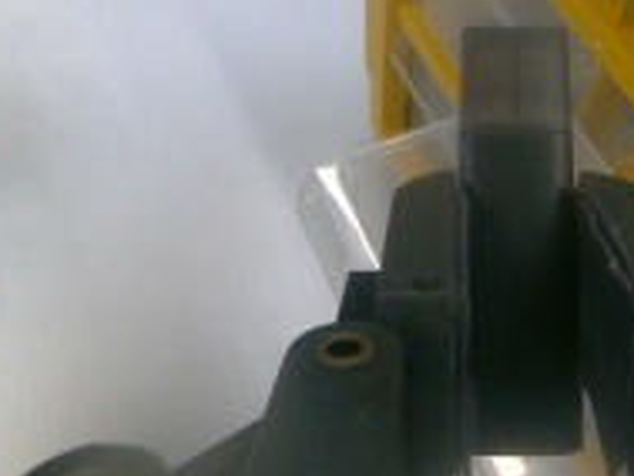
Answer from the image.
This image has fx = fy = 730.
Checking: how far is pixel (491, 119) from my camera right now? I need it in centimetres. Number only.

9.8

Depth-wise, pixel (1, 400) or pixel (243, 145): which comes first?

pixel (1, 400)

i need the depth for pixel (561, 316)
I need it in centimetres. Number only.

9.8

What's the z-distance of pixel (387, 175) from the camera? I need it in centimetres. Number only.

19.3

